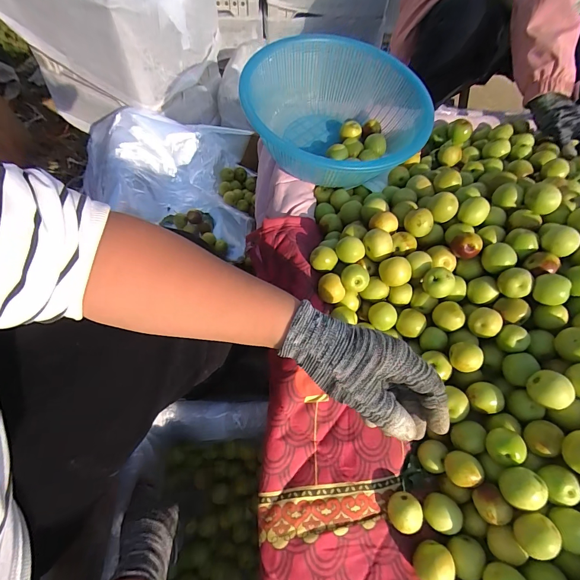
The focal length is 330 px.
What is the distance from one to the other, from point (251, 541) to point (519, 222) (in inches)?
24.34

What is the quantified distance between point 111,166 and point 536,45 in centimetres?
86.8

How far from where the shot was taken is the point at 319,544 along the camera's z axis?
300mm

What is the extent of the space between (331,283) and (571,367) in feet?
0.804

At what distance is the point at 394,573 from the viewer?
0.296 metres

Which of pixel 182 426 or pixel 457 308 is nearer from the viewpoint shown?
pixel 457 308

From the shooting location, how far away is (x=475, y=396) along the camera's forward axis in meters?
0.332

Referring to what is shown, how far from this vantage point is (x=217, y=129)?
0.855m

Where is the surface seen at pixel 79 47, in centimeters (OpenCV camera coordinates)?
(-51.7, -59.6, 81.5)

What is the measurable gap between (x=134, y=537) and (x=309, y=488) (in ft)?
0.630

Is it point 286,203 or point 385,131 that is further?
point 385,131

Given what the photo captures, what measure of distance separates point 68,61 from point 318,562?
1.209 metres

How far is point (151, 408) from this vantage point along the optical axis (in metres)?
0.351

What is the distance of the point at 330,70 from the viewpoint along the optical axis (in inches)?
21.01

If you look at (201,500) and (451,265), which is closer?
(451,265)

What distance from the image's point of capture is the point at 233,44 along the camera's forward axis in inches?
47.19

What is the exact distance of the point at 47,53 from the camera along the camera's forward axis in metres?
0.925

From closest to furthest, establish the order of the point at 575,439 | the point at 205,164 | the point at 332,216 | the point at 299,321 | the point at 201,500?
the point at 299,321 < the point at 575,439 < the point at 332,216 < the point at 201,500 < the point at 205,164

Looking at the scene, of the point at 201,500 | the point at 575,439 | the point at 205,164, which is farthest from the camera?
the point at 205,164

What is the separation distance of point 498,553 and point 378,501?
104mm

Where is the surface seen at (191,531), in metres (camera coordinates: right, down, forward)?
(-0.158, 0.388, 0.533)

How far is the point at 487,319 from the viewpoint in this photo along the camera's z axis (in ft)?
1.151

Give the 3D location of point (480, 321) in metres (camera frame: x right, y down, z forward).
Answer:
(0.203, 0.034, 0.352)
